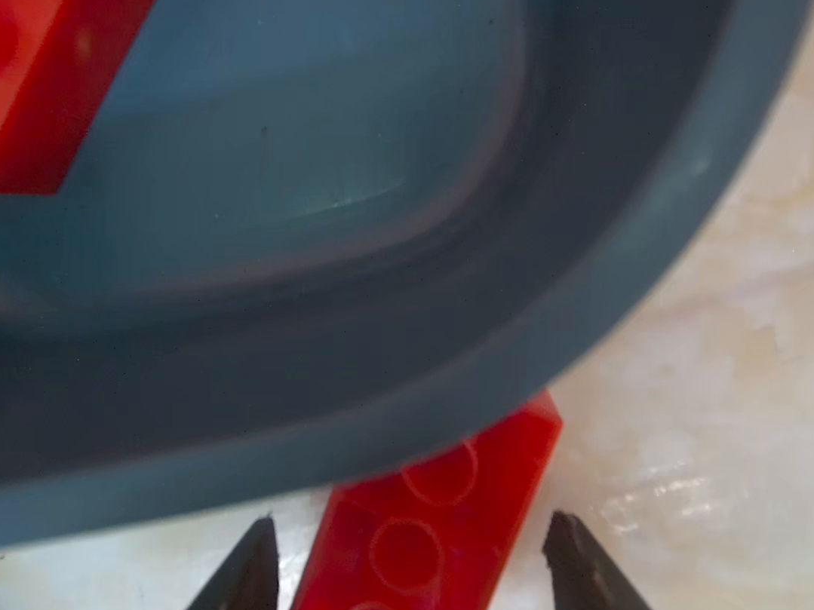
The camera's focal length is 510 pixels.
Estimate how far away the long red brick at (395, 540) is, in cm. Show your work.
Real size: about 3.1 cm
Edges: (325, 512), (497, 582)
Apparent size = sqrt((497 - 325)^2 + (582 - 512)^2) = 186 px
Depth = focal length * real size / apparent size = 510 * 3.1 / 186 = 8.5 cm
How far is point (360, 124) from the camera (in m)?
0.101
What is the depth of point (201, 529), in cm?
11.5
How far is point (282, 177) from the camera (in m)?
0.103
